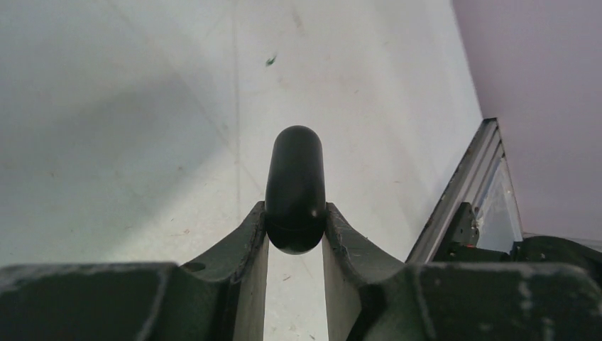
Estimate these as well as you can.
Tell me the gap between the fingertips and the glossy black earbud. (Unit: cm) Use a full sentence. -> The straight-line distance between the gripper tips and the glossy black earbud is 2.8 centimeters.
